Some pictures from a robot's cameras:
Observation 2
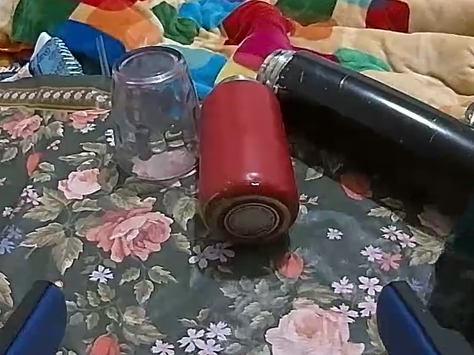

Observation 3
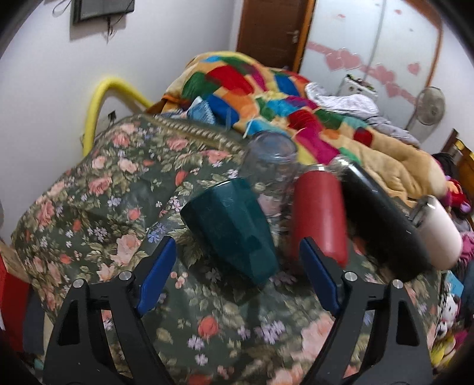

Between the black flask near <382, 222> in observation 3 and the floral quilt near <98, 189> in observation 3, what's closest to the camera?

black flask

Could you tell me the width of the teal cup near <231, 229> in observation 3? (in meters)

0.060

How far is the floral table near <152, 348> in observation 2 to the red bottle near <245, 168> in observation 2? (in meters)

0.120

